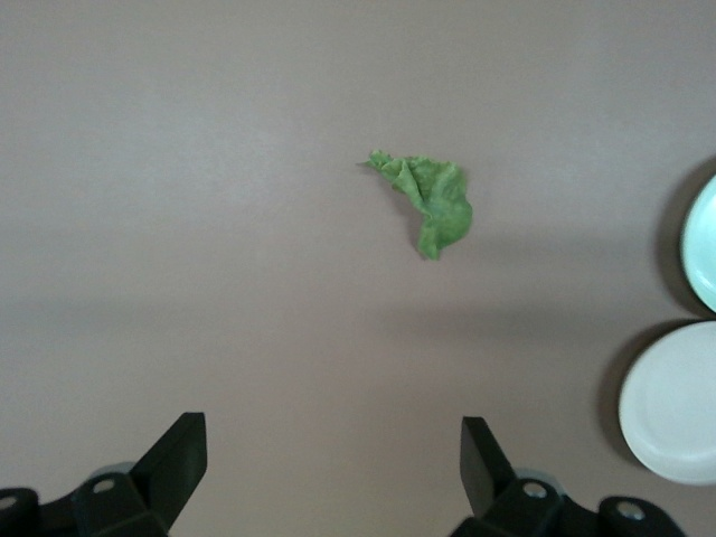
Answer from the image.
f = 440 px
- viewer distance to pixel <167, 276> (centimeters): 48.7
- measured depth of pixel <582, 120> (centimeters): 45.9
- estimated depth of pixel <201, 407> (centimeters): 51.3
